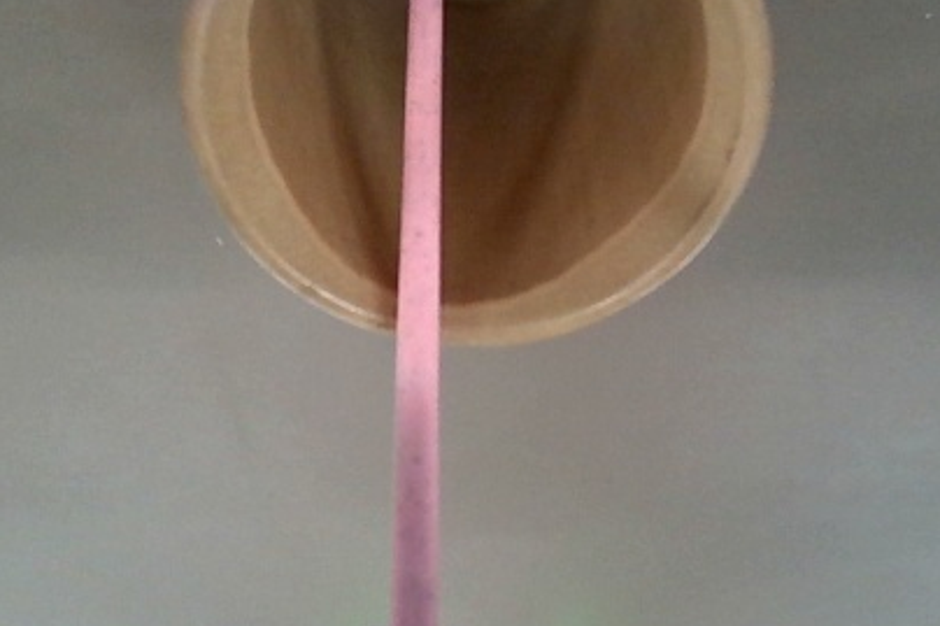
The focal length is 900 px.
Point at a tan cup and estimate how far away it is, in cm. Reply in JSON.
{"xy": [475, 75], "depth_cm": 20.9}
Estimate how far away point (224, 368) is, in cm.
33.9
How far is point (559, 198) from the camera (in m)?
0.164
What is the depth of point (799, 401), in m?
0.357
